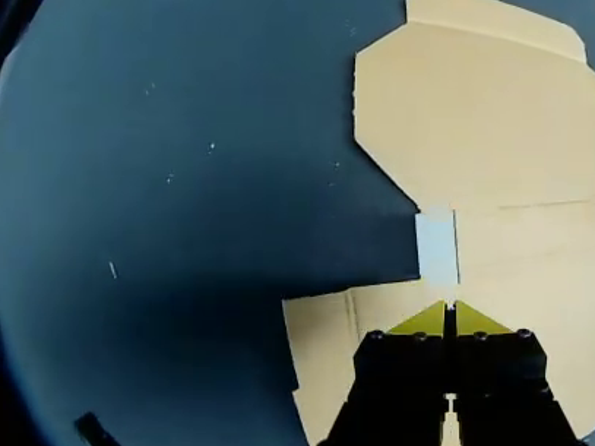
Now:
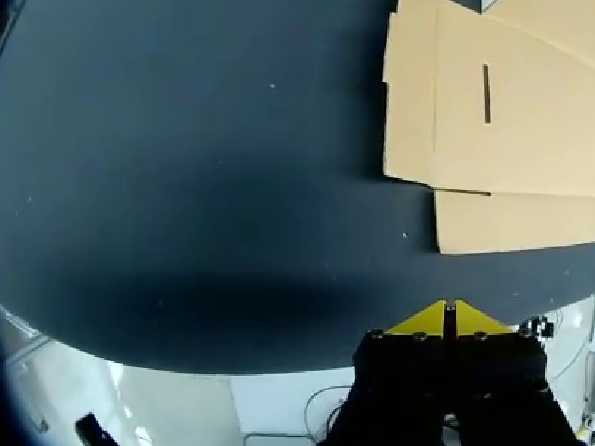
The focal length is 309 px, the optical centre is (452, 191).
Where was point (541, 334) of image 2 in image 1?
hidden
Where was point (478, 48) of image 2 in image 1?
hidden
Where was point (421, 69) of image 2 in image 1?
hidden
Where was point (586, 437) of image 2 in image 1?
out of view
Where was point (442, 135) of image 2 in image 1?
hidden
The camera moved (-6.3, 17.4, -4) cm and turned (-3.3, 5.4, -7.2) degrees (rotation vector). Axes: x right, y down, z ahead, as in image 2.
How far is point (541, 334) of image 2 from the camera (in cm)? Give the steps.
Match in image 1: hidden, so can't triangulate
Estimated depth ≈ 117.0 cm
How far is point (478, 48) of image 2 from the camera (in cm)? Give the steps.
Match in image 1: hidden, so can't triangulate
Estimated depth ≈ 20.5 cm
